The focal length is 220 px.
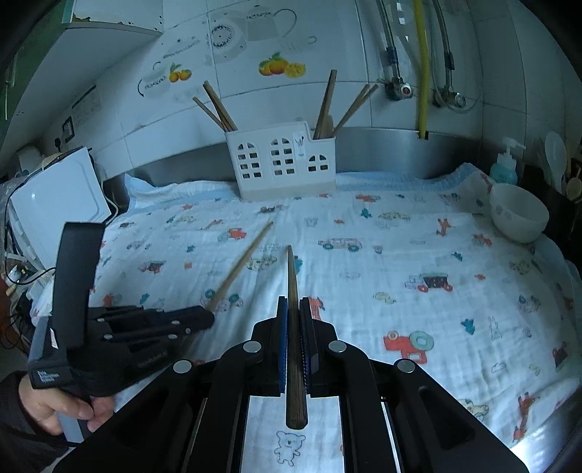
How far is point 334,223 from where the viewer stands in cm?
32.3

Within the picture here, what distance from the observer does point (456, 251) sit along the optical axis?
0.772 ft

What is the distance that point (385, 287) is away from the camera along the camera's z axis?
0.214 m

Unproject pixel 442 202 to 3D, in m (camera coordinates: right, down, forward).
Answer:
(0.278, -0.082, 0.336)

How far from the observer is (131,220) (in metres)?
0.460

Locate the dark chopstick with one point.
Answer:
(291, 277)

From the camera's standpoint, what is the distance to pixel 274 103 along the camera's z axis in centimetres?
41.2

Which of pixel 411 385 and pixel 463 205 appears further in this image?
pixel 463 205

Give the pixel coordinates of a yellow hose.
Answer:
[424, 66]

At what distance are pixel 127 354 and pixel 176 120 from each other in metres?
0.541

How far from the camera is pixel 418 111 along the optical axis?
37.6 centimetres

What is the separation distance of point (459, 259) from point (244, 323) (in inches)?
10.37

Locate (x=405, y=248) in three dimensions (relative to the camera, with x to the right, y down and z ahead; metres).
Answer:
(0.146, 0.001, 0.258)

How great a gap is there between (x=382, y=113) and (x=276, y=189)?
0.962 feet

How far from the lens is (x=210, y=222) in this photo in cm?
37.9

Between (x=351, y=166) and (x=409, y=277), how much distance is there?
32.1 centimetres

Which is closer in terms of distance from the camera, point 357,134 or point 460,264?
point 460,264

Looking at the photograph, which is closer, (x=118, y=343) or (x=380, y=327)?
(x=118, y=343)

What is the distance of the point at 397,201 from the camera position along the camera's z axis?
0.358 metres
